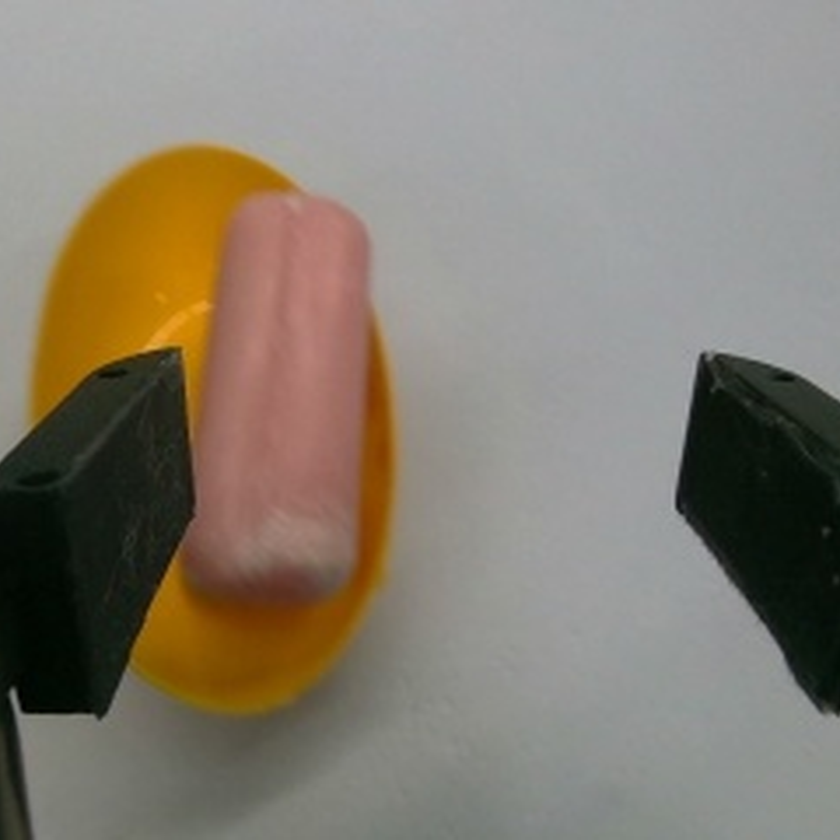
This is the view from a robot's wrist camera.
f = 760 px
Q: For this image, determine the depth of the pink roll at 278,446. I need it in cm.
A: approx. 13.5 cm
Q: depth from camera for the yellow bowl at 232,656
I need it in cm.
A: approx. 14.0 cm
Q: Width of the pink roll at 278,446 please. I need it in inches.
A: approx. 1.2 in
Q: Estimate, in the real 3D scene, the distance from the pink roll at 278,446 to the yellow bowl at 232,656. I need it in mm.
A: approx. 40 mm
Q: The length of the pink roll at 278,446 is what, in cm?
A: approx. 8.1 cm
